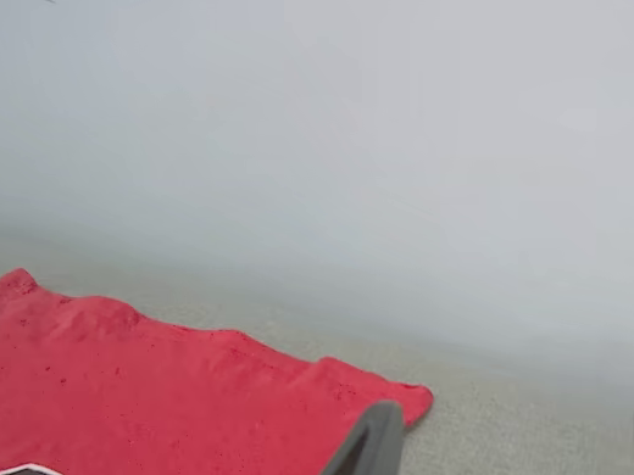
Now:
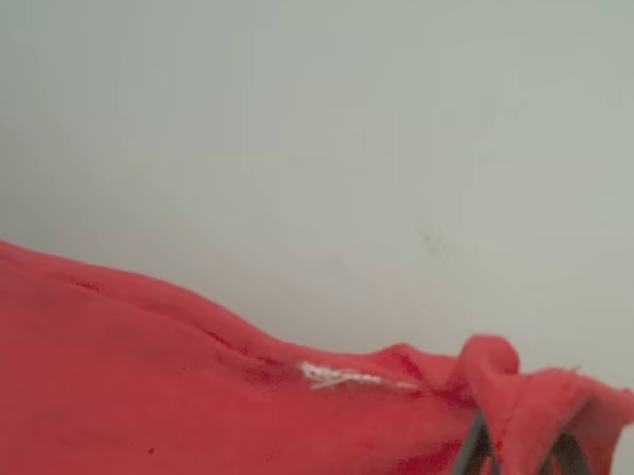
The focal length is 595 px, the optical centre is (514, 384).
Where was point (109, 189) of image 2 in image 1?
out of view
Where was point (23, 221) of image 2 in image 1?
out of view
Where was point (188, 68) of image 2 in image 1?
out of view
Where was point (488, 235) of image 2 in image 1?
out of view
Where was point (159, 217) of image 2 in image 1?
out of view
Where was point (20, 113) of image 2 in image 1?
out of view
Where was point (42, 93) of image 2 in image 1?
out of view
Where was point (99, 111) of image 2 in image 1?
out of view
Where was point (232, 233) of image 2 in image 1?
out of view
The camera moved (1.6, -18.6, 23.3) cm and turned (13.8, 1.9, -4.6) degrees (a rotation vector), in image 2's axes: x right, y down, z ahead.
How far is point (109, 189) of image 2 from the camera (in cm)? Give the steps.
In image 1: out of view, so can't triangulate
Depth ≈ 27.2 cm
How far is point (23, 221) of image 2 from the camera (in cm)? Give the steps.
In image 1: out of view, so can't triangulate
Depth ≈ 29.2 cm
